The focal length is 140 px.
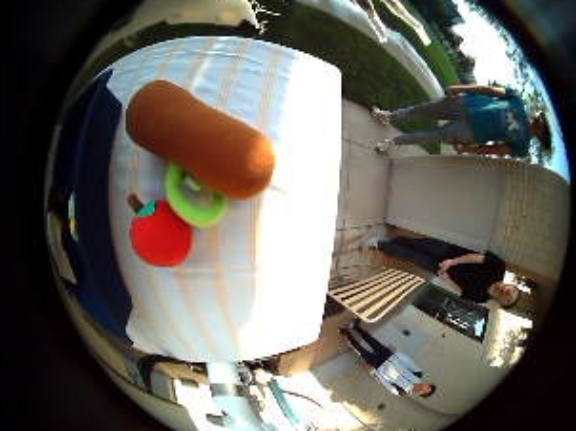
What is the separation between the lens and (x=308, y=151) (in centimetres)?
22.6

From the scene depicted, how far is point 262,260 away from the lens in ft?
0.791

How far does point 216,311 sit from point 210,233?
0.160 meters

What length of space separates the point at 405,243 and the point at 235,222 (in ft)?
5.511

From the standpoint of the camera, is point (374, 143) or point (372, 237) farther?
point (372, 237)

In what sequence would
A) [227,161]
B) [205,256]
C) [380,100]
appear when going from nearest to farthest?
[227,161], [205,256], [380,100]

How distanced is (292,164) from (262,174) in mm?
95

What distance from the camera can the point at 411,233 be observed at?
4.201ft

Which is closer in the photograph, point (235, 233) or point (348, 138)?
point (235, 233)

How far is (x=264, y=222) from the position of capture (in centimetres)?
22.8

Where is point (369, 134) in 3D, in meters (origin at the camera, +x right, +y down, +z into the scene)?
(0.803, -0.802, 1.160)

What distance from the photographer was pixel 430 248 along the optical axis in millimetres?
908

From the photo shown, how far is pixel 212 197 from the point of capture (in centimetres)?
17.7

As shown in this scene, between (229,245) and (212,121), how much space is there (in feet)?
0.560

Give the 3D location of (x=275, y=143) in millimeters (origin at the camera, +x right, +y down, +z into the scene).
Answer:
(-21, -109, 206)

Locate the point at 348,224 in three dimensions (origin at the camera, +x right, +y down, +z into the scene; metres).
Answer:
(0.561, 0.091, 1.292)

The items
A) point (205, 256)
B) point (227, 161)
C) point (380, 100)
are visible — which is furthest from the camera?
point (380, 100)

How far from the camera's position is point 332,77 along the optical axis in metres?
0.203

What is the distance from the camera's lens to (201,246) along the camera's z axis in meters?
0.203

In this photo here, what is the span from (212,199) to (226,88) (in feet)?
0.549

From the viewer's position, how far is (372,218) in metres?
1.410

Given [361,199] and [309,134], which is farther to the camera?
[361,199]

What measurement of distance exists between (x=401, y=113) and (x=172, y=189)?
1699mm
